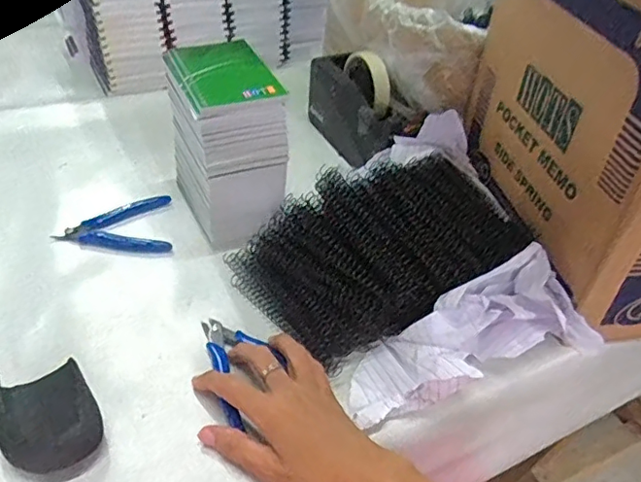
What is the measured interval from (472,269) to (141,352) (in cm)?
29.2

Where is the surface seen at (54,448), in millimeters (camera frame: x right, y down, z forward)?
(-189, 148, 391)

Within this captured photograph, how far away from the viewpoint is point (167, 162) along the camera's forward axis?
66.2 centimetres

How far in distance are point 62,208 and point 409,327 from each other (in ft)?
1.279

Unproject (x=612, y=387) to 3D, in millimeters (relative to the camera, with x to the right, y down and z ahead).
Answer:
(318, 159, 597)

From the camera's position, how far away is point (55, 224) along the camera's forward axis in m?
0.571

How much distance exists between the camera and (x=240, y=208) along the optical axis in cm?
54.5

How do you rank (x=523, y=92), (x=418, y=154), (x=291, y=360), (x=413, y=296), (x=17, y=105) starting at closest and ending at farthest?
(x=291, y=360)
(x=413, y=296)
(x=523, y=92)
(x=418, y=154)
(x=17, y=105)

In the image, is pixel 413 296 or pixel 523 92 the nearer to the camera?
pixel 413 296

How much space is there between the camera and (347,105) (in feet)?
2.226

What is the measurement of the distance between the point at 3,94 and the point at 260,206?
458 millimetres

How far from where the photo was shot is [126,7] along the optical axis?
71.8 cm

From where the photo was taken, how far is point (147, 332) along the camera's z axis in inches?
18.97

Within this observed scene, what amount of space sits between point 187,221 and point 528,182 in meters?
0.353

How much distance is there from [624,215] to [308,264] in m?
0.258

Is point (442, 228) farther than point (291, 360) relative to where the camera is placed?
Yes

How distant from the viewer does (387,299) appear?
18.42 inches

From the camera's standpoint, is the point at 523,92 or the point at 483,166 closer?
the point at 523,92

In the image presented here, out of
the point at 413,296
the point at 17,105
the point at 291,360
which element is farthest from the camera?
the point at 17,105

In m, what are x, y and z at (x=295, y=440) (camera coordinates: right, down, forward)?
(-0.017, 0.135, 0.370)

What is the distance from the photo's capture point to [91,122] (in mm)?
727

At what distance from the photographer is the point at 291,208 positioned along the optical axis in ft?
1.749

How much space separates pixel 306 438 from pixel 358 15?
51.4 cm
